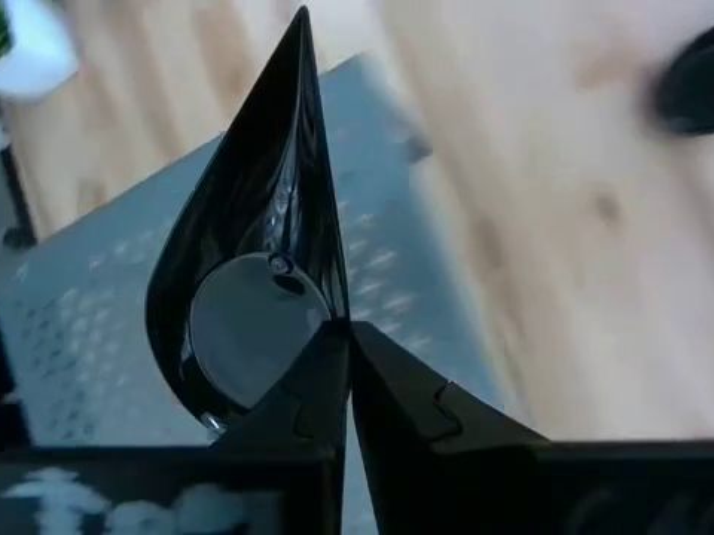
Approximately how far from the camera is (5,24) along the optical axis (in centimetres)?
33.1

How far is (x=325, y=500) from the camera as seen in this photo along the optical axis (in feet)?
0.112

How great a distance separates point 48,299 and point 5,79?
26.1 cm

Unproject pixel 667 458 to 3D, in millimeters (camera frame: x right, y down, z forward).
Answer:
(22, 14, 36)

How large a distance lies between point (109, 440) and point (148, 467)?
22.1 cm

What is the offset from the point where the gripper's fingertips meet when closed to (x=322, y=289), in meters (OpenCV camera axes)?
(-0.009, -0.013, 0.008)

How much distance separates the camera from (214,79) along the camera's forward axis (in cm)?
36.3

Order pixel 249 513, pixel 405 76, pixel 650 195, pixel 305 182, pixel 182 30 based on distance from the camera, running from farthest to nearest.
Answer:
pixel 182 30
pixel 405 76
pixel 650 195
pixel 305 182
pixel 249 513

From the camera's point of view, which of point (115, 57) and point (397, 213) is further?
point (115, 57)

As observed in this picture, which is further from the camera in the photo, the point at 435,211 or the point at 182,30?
the point at 182,30

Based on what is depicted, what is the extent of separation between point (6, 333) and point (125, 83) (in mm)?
247

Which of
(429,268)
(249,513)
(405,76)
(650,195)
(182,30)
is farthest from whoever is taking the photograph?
(182,30)

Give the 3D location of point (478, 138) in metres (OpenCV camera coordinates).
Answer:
(0.074, -0.080, 0.307)

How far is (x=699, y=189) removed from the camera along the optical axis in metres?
0.274

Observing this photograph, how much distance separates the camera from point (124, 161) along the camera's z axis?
1.298 ft

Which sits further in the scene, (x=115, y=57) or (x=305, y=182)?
(x=115, y=57)

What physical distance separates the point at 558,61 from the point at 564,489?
30.7 centimetres

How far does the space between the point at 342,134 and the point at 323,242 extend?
0.070 meters

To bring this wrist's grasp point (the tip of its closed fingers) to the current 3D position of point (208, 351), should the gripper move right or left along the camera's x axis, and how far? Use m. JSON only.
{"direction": "left", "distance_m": 0.040}

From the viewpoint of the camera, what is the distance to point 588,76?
0.943 feet

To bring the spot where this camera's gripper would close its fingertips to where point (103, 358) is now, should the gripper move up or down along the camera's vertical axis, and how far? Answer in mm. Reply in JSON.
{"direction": "down", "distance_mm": 25}

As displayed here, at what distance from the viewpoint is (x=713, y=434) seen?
0.914 feet

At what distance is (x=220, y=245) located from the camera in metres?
0.122

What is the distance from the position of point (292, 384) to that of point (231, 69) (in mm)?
342

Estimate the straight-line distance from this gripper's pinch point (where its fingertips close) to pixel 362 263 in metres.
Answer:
0.067

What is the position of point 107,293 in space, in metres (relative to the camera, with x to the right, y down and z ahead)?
(-0.115, 0.012, 0.212)

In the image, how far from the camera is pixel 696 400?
0.917 ft
